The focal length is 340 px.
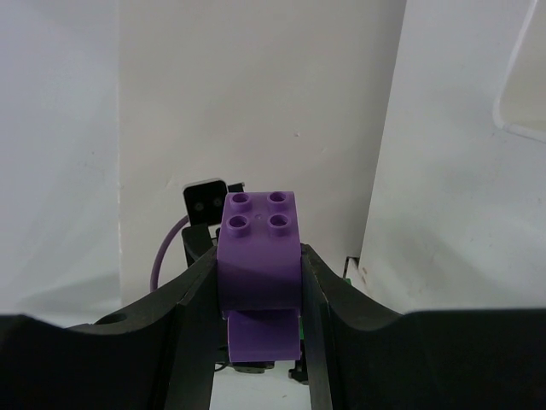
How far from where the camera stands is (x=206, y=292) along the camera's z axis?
10.1cm

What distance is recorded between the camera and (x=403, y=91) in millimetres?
577

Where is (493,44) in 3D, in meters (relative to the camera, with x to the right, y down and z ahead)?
(0.229, -0.170, 0.348)

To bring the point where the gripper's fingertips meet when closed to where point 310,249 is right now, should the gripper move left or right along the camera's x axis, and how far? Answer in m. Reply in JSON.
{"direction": "right", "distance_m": 0.020}

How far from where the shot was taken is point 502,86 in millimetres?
194

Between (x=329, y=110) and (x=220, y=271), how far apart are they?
65.1 cm

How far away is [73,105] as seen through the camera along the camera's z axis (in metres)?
0.730

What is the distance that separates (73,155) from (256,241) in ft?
2.598

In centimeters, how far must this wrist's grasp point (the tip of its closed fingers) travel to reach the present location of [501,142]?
29.5

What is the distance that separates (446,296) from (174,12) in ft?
2.218

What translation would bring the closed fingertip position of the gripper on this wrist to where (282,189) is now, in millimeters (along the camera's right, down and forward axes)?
(24, -60, 613)

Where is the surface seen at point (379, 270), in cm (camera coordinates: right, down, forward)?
(19.3, 11.6, 62.2)

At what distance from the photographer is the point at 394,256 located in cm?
55.6

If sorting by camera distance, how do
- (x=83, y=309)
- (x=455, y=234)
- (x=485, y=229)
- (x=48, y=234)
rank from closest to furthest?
(x=485, y=229), (x=455, y=234), (x=48, y=234), (x=83, y=309)

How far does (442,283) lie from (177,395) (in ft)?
1.319

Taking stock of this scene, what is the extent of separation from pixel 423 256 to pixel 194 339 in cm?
43.4

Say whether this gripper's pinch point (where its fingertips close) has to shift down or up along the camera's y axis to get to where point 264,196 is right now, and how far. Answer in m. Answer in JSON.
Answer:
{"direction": "up", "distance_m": 0.024}

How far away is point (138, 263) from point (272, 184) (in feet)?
1.204

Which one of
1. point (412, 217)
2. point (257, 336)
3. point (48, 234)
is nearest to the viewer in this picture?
point (257, 336)

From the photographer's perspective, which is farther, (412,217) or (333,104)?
(333,104)

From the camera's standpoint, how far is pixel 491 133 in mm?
338

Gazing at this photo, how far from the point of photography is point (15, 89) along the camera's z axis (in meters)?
0.714

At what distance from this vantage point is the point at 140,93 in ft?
2.252

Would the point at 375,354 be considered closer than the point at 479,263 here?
Yes

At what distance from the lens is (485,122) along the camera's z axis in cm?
35.0

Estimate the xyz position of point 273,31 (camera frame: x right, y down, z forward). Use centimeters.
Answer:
(-0.2, -35.1, 66.7)

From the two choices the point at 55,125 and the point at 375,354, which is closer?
the point at 375,354
